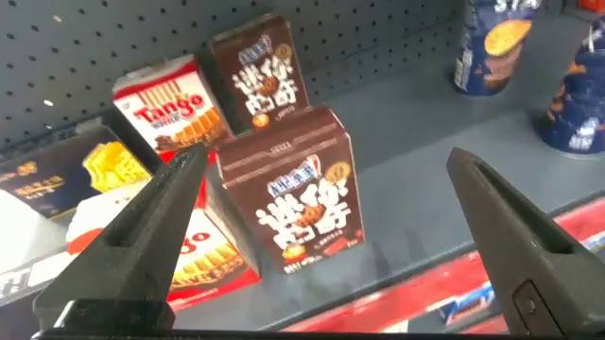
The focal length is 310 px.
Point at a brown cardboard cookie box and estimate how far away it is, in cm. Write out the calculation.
Location: (302, 193)
Endpoints: (240, 214), (355, 168)
Size in the image = √((355 - 240)² + (214 - 168)²) = 124 px
Actual size ≈ 9.3 cm
Depth = focal length × actual size / size in the image = 310 × 9.3 / 124 = 23.2 cm
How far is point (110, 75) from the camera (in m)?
0.377
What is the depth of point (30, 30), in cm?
32.3
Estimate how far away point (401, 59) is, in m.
0.488
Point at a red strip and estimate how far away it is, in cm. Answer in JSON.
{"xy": [398, 302], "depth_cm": 29.6}
